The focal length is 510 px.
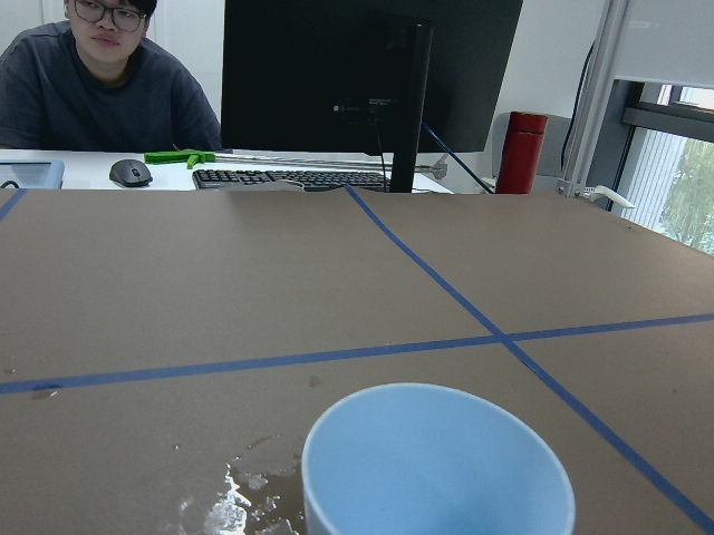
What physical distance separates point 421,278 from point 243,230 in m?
0.199

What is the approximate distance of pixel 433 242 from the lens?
0.576 m

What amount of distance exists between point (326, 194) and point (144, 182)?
0.472 metres

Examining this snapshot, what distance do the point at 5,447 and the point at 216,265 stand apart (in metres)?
0.235

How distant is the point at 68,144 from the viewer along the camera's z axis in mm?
1172

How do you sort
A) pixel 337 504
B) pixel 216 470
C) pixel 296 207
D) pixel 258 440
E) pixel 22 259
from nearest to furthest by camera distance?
pixel 337 504, pixel 216 470, pixel 258 440, pixel 22 259, pixel 296 207

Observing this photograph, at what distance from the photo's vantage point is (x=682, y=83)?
2.356ft

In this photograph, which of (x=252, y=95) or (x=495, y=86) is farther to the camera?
(x=495, y=86)

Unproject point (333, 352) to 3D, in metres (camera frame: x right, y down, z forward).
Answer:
(-0.017, 0.059, 0.350)

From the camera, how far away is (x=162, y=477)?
0.239 meters

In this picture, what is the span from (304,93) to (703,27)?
1.817 feet

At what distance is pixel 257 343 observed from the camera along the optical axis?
0.350 m

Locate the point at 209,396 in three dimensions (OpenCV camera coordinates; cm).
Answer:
(-8.5, 7.5, 29.6)

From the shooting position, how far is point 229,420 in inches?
10.98

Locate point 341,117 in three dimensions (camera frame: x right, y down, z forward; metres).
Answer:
(-0.025, -0.237, 0.824)

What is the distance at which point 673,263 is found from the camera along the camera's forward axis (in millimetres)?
592

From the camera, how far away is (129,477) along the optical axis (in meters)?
0.237

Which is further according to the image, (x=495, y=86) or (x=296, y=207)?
(x=495, y=86)

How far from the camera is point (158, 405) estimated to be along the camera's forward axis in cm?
28.4

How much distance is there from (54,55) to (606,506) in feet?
4.152

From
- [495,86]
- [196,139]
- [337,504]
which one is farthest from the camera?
[196,139]

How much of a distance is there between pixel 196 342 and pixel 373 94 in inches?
23.72

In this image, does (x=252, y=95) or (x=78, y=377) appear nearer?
(x=78, y=377)
